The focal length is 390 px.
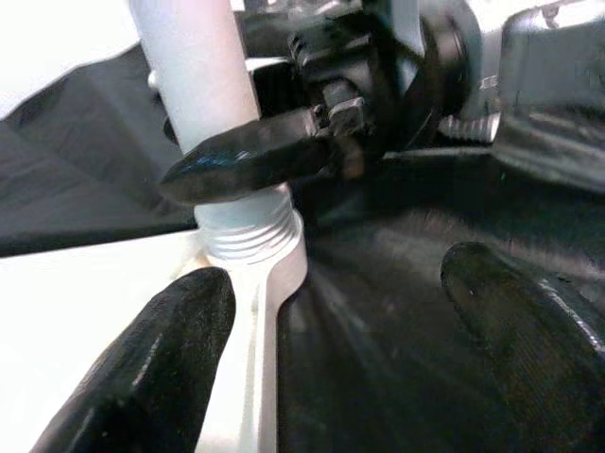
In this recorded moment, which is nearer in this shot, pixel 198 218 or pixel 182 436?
pixel 182 436

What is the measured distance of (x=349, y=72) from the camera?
0.435 ft

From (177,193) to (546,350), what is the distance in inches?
4.92

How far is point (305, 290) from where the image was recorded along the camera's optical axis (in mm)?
218

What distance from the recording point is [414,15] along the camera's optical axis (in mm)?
125

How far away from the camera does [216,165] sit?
13.3 centimetres

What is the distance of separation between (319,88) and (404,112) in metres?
0.032

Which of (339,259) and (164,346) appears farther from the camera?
(339,259)

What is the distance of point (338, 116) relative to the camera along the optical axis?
0.132m

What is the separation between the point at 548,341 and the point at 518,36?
111mm

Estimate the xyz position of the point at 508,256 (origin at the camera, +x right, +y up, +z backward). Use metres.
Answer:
(0.045, -0.007, -0.085)

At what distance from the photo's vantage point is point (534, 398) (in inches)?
2.67

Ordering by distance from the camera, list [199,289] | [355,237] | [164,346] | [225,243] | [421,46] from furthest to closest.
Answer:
[355,237]
[225,243]
[421,46]
[199,289]
[164,346]

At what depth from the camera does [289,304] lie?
212mm

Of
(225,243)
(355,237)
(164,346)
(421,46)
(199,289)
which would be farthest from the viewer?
(355,237)

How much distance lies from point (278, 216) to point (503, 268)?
0.386ft

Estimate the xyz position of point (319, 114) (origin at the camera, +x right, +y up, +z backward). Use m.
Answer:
(0.005, 0.039, -0.135)

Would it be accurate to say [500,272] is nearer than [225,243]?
Yes

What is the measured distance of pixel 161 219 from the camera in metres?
0.263

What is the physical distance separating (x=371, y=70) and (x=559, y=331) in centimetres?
10.2

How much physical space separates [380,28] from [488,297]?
102 millimetres

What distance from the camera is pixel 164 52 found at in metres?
0.133

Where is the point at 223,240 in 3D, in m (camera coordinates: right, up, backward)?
(-0.039, -0.007, -0.182)
